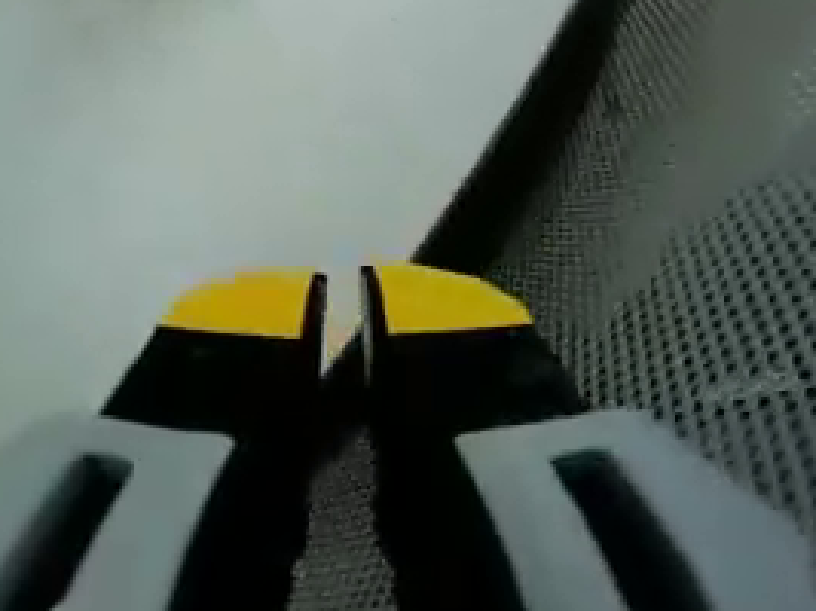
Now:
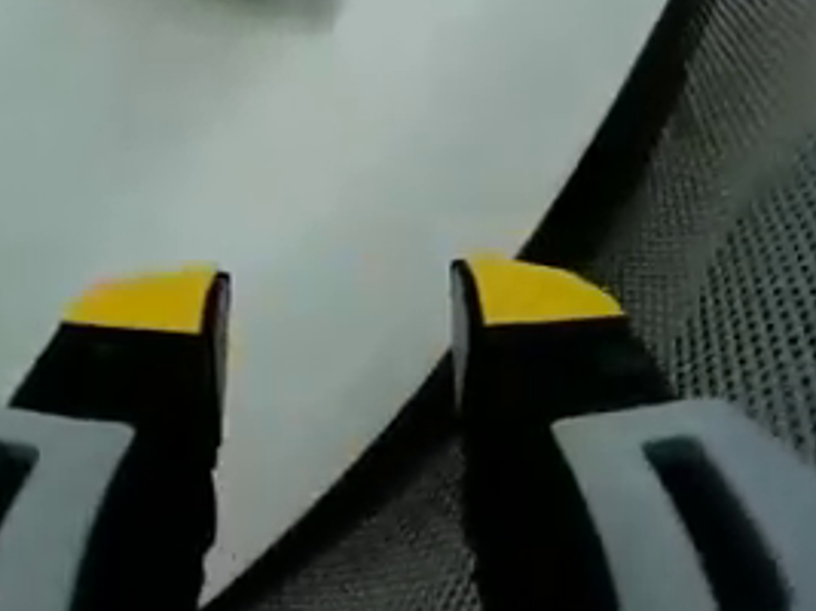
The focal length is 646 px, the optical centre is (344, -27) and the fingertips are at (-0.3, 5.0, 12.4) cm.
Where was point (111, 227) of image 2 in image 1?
[28, 195]
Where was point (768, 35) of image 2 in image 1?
[696, 16]
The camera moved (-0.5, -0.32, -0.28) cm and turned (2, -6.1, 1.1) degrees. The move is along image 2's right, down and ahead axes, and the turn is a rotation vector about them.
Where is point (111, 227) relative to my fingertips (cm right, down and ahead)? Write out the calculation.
Same point in image 1: (28, 195)
Lens distortion: too large to triangulate
Depth ≈ 18.6 cm
Right of the camera ≈ -7.5 cm
Down from the camera ≈ 8.2 cm
Offset = (right, down, depth) - fingertips = (-7.5, 8.2, 18.6) - (-0.3, 5.0, 12.4) = (-7.2, 3.2, 6.2) cm
If I closed now, would that point be between the fingertips? no
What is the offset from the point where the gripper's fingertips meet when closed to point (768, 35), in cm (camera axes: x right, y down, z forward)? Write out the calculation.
Same point in image 1: (696, 16)
Lens distortion: too large to triangulate
Depth ≈ 17.6 cm
Right of the camera ≈ 13.8 cm
Down from the camera ≈ 2.0 cm
Offset = (right, down, depth) - fingertips = (13.8, 2.0, 17.6) - (-0.3, 5.0, 12.4) = (14.1, -3.0, 5.2) cm
If I closed now, would that point be between the fingertips? no
